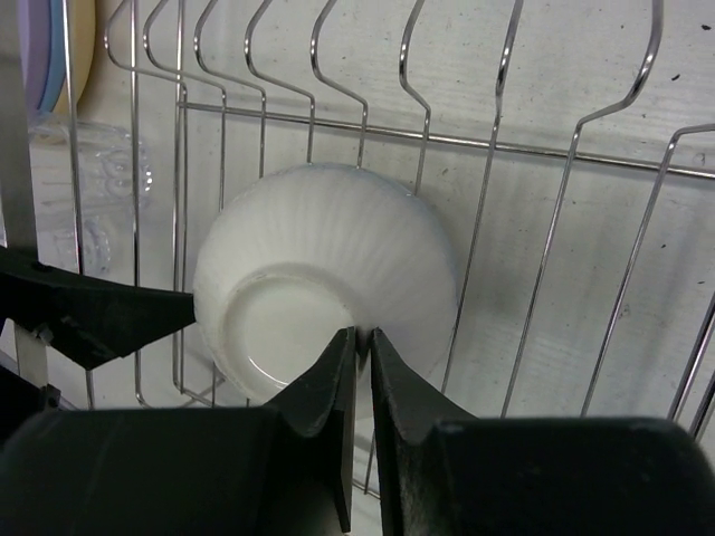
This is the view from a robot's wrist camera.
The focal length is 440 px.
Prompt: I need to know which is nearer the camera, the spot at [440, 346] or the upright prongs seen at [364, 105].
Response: the spot at [440, 346]

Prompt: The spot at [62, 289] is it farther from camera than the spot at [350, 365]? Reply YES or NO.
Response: YES

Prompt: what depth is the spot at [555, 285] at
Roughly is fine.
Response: about 8 inches

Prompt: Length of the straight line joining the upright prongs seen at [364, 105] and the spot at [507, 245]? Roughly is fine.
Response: about 4 inches

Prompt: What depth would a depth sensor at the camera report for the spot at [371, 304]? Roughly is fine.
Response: about 6 inches

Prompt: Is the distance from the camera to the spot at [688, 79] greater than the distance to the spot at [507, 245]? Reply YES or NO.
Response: NO

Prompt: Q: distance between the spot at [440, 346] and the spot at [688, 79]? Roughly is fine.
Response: about 5 inches

